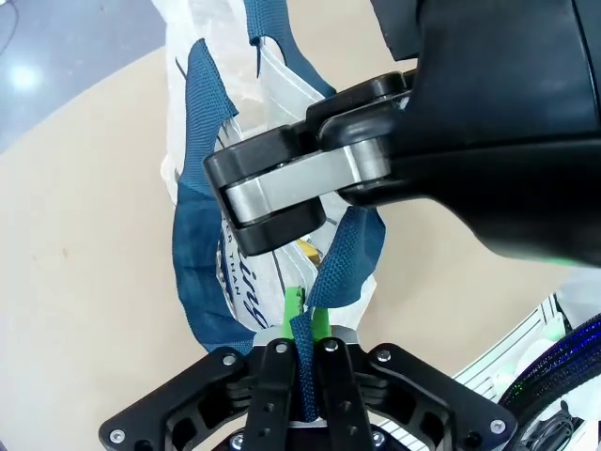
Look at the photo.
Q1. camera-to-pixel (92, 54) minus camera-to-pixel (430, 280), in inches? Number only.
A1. 31.9

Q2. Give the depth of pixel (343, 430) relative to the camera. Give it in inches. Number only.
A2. 2.9

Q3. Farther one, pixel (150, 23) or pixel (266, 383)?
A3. pixel (150, 23)

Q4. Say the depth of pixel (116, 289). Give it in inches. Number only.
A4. 14.9

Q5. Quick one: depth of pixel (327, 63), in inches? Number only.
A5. 16.2

